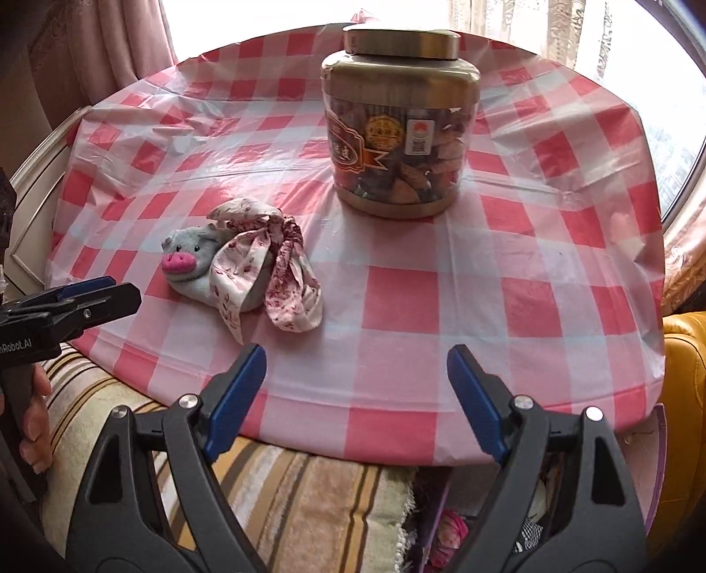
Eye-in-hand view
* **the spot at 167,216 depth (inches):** 11
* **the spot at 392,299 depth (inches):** 8
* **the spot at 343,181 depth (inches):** 10
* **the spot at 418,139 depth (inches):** 7
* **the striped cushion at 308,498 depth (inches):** 4
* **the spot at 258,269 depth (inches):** 7
